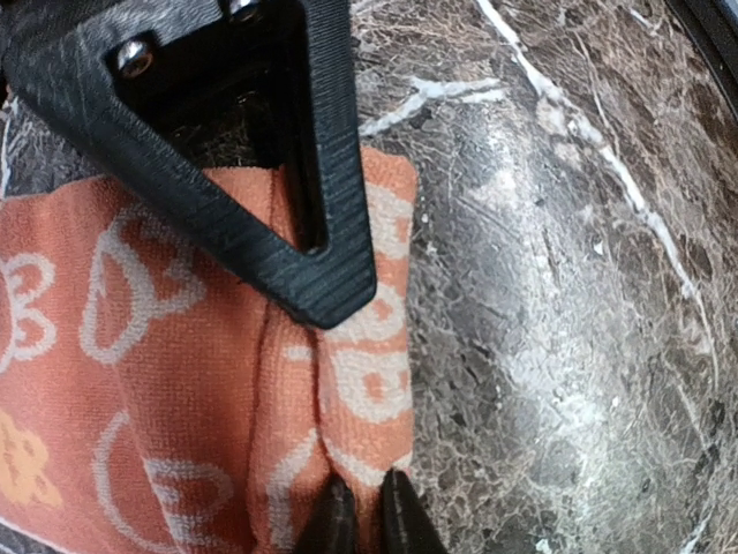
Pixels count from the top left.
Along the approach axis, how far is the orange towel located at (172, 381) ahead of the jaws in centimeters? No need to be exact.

1 cm

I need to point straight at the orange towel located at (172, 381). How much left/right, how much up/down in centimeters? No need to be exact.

5 cm left / 3 cm up

